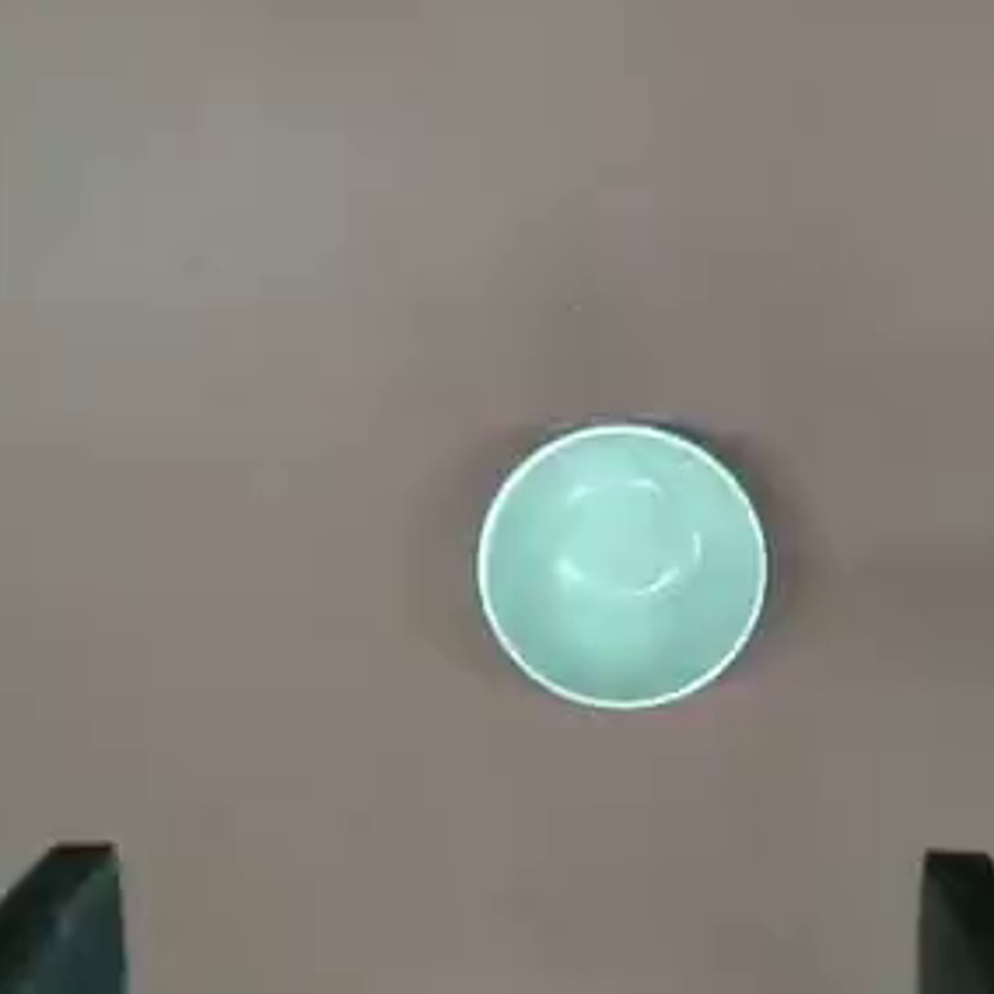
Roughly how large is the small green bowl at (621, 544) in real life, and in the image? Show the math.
Physical span ≈ 12.4 cm
Opposite edges: (477, 567), (764, 567)
Apparent span = 764 - 477 = 287 px
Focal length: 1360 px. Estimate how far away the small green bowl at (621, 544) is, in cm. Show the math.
Depth = focal length * physical span / apparent span = 1360 * 12.4 / 287 = 58.8 cm
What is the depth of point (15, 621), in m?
0.639
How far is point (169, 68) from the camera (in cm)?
60.9
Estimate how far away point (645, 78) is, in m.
0.600
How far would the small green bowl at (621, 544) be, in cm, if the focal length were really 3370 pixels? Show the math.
Depth = focal length * physical span / apparent span = 3370 * 12.4 / 287 = 145.6 cm
